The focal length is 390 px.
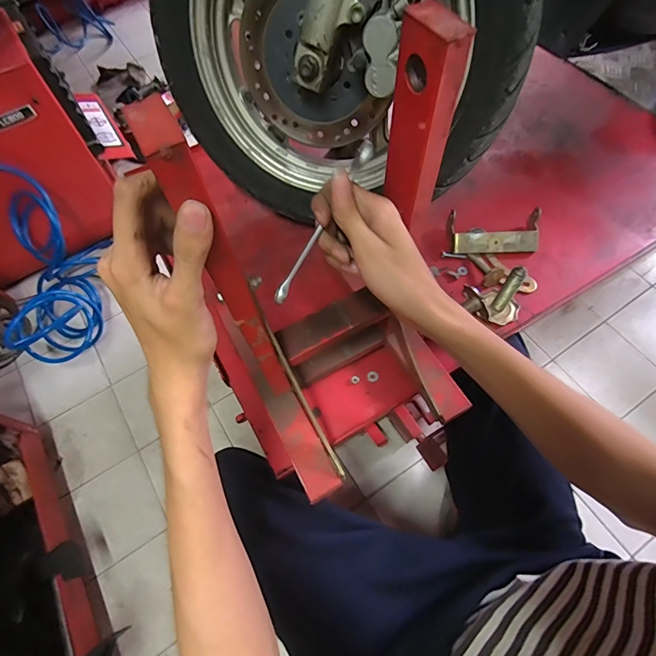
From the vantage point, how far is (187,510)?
10.29 inches

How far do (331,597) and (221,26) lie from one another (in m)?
0.715

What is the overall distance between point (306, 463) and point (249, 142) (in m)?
0.440

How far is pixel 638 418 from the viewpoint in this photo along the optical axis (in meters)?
0.988

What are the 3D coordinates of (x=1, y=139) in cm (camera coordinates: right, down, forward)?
(-76.8, -44.4, 92.7)

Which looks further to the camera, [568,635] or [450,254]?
[450,254]

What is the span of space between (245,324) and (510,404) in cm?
22.8

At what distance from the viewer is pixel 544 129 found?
740mm

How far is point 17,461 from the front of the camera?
860 mm

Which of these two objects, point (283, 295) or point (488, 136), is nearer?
point (283, 295)

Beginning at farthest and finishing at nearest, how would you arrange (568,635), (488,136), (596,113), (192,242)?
(596,113), (488,136), (568,635), (192,242)

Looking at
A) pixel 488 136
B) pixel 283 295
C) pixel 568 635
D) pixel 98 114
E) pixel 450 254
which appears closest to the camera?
pixel 283 295

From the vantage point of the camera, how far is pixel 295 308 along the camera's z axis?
56.9cm

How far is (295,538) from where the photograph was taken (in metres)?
0.490

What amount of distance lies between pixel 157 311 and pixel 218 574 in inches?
6.92

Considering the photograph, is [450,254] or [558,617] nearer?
[558,617]

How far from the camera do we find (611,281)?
1.180 metres

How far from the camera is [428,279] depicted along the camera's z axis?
289 millimetres

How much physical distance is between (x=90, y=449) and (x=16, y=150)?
2.484 ft

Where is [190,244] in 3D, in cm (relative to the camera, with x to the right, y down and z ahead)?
(-7.3, -4.4, 20.8)

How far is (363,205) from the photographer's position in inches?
11.26

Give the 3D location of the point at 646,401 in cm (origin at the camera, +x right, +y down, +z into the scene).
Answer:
(81.4, 18.8, 100.6)

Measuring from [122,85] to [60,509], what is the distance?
5.532ft
